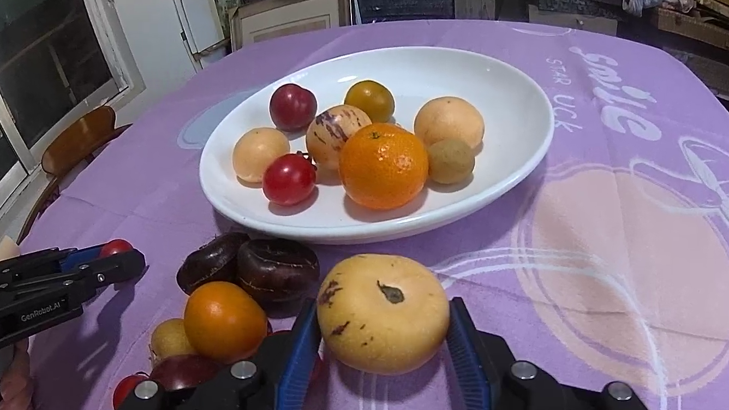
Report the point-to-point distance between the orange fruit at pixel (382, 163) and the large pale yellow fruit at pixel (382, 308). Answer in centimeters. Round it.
8 centimeters

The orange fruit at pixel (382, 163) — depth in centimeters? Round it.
16 centimeters

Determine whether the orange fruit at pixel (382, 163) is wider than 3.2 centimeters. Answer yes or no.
yes

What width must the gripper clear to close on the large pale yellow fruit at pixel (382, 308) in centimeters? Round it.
4 centimeters

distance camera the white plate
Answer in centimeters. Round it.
23 centimeters

